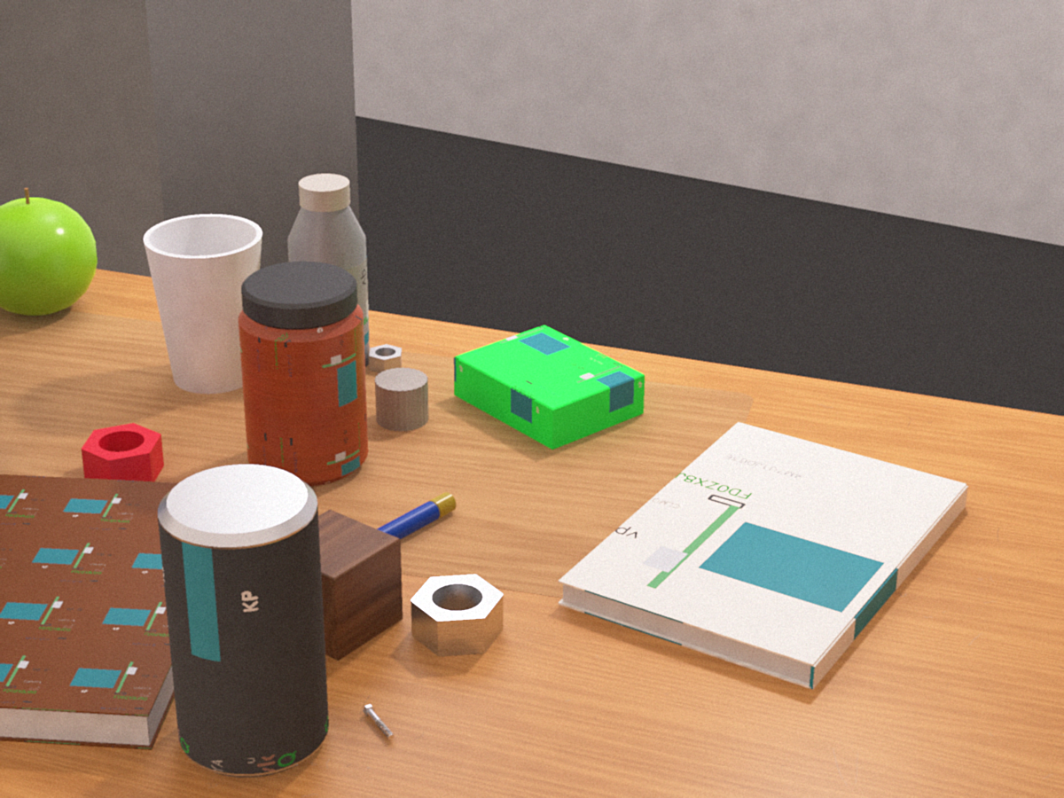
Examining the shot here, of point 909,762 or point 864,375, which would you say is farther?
point 864,375

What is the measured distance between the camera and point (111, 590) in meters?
0.93

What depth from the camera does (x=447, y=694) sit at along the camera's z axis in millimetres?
892

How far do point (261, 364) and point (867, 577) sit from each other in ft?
1.10

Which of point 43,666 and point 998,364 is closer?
point 43,666

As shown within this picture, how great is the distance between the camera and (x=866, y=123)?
148.60 inches

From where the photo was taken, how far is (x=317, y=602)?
82.2 centimetres

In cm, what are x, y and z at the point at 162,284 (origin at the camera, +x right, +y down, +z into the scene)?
(-21.6, -6.7, 113.4)

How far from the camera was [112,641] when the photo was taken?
0.90 meters

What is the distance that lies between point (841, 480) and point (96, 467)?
404 millimetres

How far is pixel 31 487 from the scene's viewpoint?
1.02 m

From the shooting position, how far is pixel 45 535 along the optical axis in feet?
3.22

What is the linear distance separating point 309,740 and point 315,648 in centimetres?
4.4

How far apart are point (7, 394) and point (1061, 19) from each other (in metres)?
2.76

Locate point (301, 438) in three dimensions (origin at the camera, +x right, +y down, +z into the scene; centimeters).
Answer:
(-12.4, 2.1, 104.5)

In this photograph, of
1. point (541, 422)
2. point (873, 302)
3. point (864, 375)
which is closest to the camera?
point (541, 422)

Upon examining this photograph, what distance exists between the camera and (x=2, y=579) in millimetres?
943

